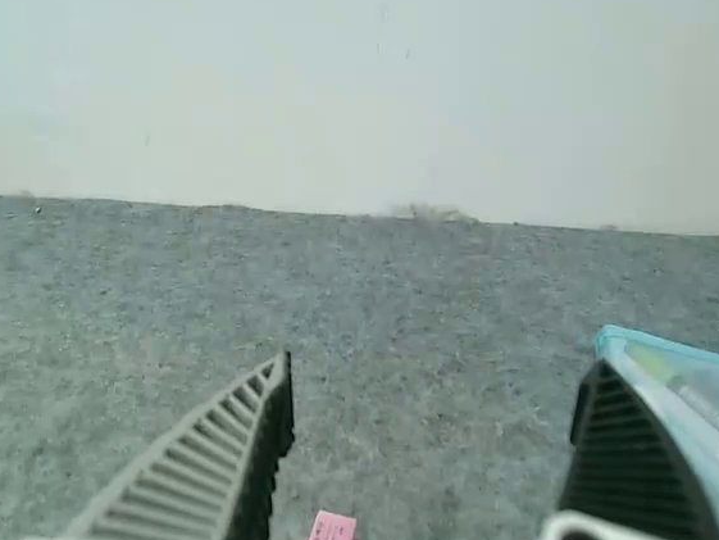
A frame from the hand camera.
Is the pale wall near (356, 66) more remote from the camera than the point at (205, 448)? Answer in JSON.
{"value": true}
